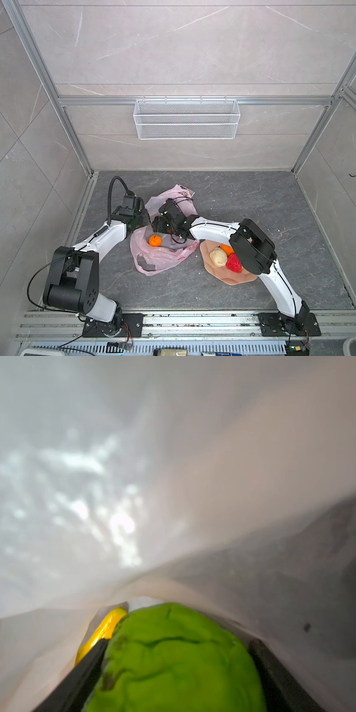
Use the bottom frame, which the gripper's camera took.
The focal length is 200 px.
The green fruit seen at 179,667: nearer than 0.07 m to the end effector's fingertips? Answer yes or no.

yes

